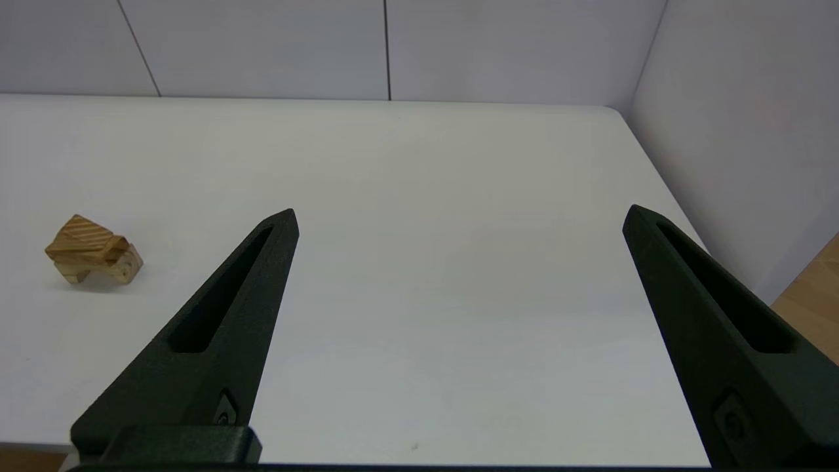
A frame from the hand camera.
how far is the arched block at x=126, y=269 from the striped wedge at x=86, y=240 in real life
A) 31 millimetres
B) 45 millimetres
B
